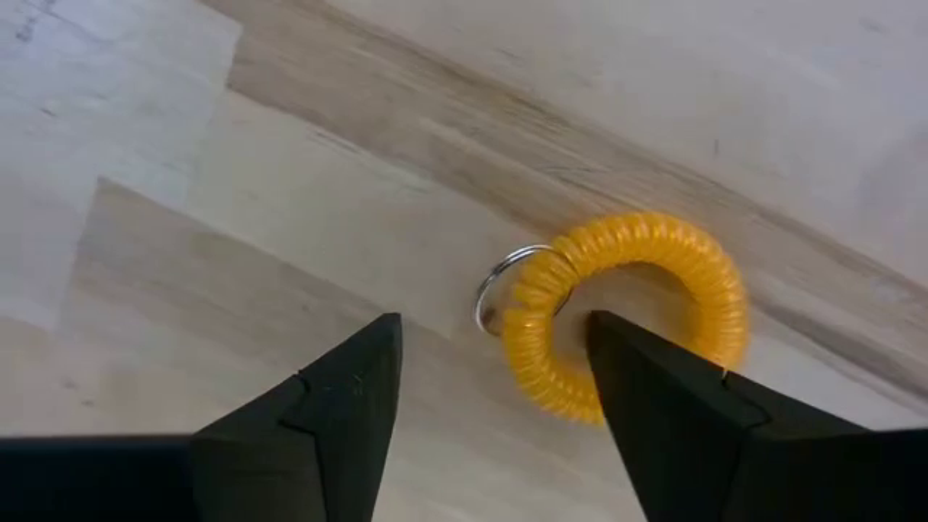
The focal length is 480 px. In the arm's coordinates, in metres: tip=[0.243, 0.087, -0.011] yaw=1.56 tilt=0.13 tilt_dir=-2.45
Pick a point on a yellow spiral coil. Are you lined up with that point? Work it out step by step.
Yellow spiral coil: at (653, 238)
Spot straight below the gripper: (509, 339)
Error right in the image ≈ 0.030 m
Error up in the image ≈ 0.024 m
Image right, in the arm's axes = (cos(yaw), sin(yaw)) = (cos(1.56), sin(1.56)) = (0.011, 1.000)
Image up, in the arm's axes = (-sin(yaw), cos(yaw)) = (-1.000, 0.011)
Move = error right × image right + error up × image up = 0.030 × (0.011, 1.000) + 0.024 × (-1.000, 0.011) = (-0.024, 0.030) m
New position = tip + move = (0.243, 0.087) + (-0.024, 0.030) = (0.219, 0.117) m
Length of the move = √((-0.024)² + 0.030²) = 0.038 m
Lined up (within 0.02 m)? 0.038 ≥ 0.02, so no
